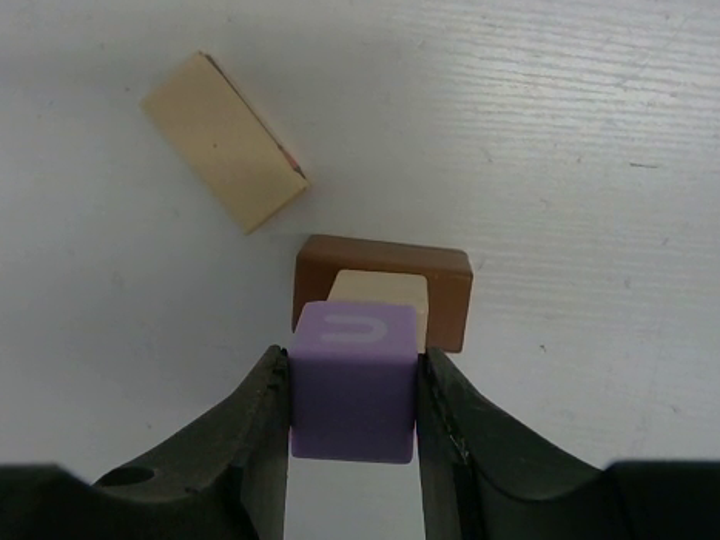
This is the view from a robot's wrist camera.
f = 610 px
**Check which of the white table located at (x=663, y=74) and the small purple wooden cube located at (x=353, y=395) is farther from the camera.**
The white table is farther.

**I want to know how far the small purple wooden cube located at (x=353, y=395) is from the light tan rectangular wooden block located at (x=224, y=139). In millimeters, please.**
They're about 114 millimeters apart.

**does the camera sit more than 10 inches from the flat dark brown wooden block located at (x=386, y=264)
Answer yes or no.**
no

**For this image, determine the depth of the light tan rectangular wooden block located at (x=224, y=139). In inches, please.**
The camera is 8.3 inches from the light tan rectangular wooden block located at (x=224, y=139).

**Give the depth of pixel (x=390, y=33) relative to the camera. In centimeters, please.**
Depth: 20.9 centimeters.

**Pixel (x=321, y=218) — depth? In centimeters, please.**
About 22.9 centimeters.

